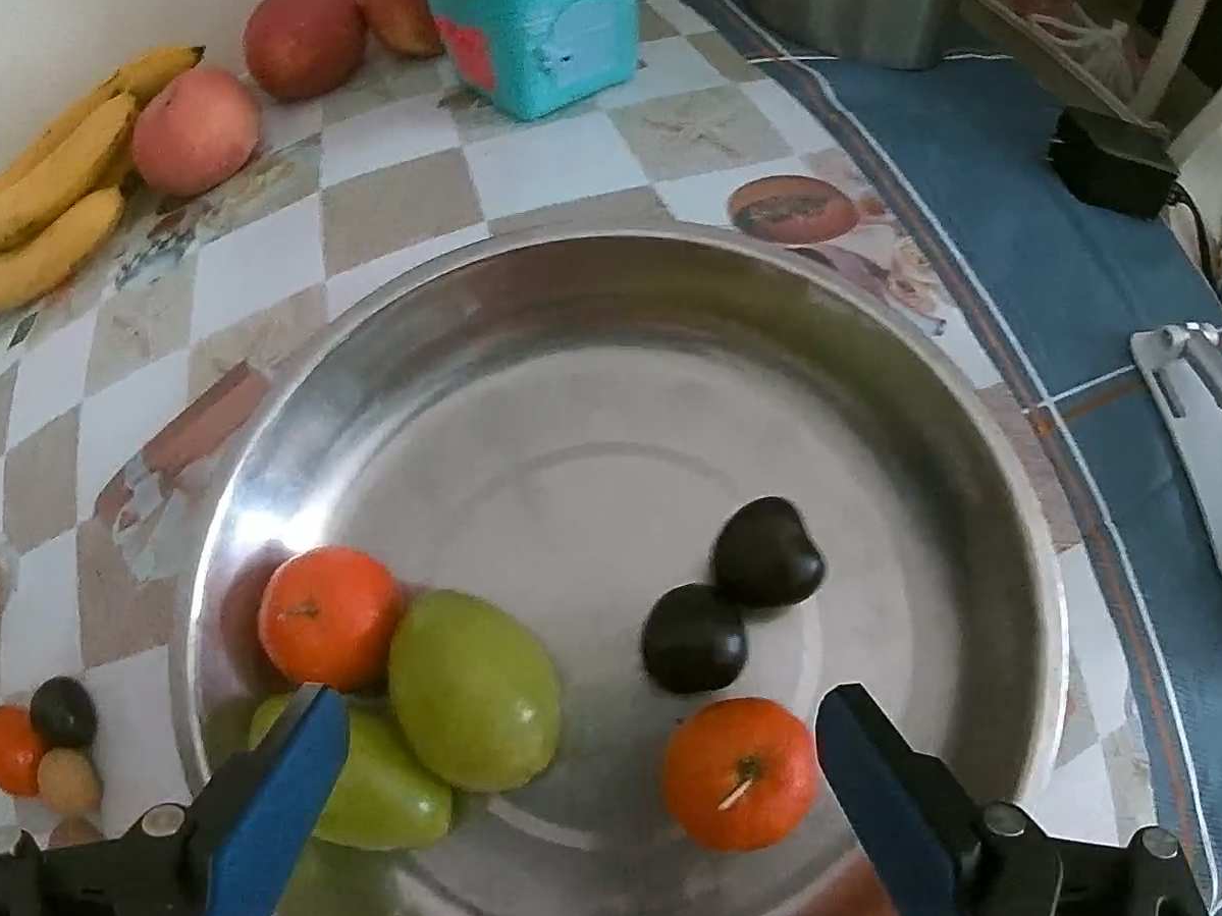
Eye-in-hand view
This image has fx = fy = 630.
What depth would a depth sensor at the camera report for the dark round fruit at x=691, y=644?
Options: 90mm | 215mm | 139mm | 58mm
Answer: 139mm
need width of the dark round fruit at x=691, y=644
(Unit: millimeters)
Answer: 25mm
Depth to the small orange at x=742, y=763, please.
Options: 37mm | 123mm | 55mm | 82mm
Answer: 123mm
